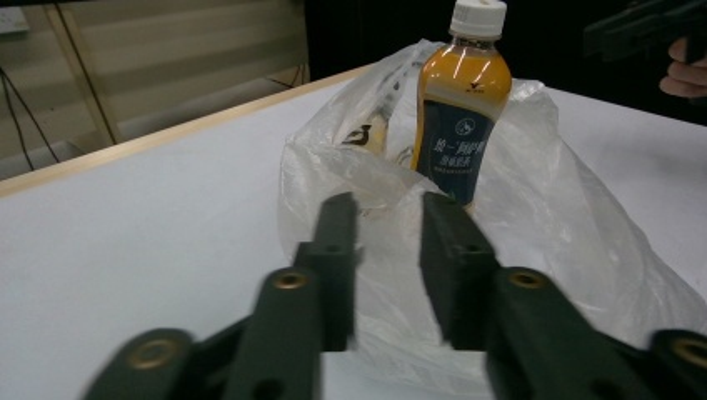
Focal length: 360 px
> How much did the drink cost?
The photo doesn't show its price.
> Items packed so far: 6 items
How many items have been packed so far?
6 items
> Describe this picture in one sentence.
A dark gripper with two fingers reaches toward a crumpled clear plastic bag on a white table, with a capped bottle of orange-brown drink standing in it.
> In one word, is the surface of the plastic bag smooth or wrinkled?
Wrinkled
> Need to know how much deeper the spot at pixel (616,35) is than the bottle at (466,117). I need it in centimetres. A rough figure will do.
6
